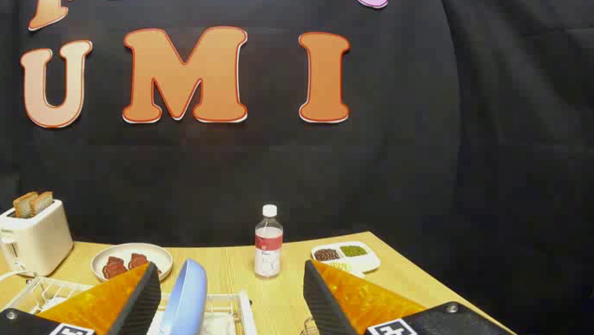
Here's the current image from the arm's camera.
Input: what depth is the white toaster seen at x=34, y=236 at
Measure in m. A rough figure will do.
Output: 0.37 metres
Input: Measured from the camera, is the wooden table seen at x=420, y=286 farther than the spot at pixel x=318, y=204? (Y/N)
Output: N
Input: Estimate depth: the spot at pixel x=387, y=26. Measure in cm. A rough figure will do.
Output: 79 centimetres
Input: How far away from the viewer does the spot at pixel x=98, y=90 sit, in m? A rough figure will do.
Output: 0.62 metres
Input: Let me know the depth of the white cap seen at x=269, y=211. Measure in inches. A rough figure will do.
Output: 22 inches
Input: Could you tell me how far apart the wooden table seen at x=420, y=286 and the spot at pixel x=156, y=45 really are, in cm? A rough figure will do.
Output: 94 centimetres
